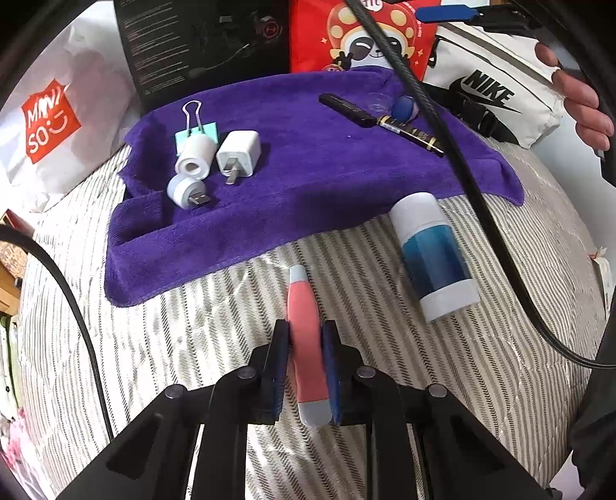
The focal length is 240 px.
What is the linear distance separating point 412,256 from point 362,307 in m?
0.04

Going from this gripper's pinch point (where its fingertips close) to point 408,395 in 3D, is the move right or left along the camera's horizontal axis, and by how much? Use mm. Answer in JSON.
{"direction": "right", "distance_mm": 37}

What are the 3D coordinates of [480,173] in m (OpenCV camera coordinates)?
(0.158, -0.084, 0.155)

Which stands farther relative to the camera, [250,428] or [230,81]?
[230,81]

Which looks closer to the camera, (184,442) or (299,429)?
(184,442)

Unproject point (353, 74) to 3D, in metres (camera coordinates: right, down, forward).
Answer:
(0.065, -0.253, 0.229)

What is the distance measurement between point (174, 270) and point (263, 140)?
14.4 cm

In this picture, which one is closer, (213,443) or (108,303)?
(213,443)

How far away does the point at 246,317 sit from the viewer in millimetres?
131

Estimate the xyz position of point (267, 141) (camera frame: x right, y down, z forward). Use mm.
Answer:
(-34, -116, 195)

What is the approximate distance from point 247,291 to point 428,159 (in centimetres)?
20.5

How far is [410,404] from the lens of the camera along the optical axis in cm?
6.4

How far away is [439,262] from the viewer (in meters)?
0.11

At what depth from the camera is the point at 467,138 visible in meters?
0.18

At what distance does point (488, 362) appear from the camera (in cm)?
11.4

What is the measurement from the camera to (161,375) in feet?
0.37

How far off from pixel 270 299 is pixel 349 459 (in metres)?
0.10

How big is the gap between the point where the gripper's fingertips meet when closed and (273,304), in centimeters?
2.2

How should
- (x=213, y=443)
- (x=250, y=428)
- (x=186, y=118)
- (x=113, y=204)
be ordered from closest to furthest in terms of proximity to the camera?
(x=213, y=443), (x=250, y=428), (x=113, y=204), (x=186, y=118)

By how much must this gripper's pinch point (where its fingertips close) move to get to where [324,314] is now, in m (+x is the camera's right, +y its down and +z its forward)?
(0.012, -0.007, 0.001)

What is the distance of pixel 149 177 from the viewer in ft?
0.50

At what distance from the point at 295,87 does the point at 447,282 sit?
10.60 inches

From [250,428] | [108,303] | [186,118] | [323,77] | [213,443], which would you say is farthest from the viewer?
[323,77]

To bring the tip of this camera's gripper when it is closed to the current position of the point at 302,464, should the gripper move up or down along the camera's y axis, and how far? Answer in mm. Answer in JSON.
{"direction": "down", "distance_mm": 71}

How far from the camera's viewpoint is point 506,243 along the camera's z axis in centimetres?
15.7

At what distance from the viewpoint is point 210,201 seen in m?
0.16

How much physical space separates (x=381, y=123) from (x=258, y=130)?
5.06 inches
